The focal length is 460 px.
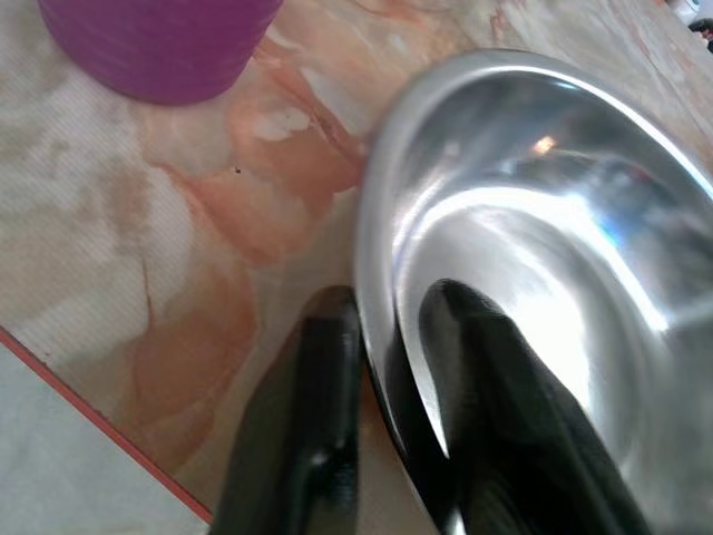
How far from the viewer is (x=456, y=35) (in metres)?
0.254

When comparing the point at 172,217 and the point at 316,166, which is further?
the point at 316,166

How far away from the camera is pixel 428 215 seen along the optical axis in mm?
152

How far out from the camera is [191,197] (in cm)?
12.7

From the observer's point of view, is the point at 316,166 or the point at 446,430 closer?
the point at 446,430

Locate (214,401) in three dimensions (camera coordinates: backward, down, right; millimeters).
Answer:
(-109, 32, -35)

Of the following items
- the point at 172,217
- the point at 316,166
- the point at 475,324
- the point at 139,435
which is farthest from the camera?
the point at 316,166

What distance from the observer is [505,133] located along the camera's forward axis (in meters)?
0.152

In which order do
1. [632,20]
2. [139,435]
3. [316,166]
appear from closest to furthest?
[139,435]
[316,166]
[632,20]

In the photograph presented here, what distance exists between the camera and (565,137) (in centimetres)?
16.1

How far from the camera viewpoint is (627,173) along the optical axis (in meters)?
0.167

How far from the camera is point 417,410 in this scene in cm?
8.1

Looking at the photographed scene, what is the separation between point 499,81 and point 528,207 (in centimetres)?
5.4

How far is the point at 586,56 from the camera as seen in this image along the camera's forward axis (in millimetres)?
350

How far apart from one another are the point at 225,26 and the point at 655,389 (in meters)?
0.185

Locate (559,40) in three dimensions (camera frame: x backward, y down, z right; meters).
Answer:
(-0.336, -0.169, 0.149)

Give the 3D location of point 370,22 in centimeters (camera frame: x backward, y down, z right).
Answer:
(-21.3, -11.6, 0.5)

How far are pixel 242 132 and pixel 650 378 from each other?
0.171 meters

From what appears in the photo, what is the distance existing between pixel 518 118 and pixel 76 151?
0.132 metres

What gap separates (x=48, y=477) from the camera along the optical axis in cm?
69.9

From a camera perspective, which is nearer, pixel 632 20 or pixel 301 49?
pixel 301 49

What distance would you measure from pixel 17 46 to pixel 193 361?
0.097 metres

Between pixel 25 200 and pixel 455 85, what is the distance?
112mm
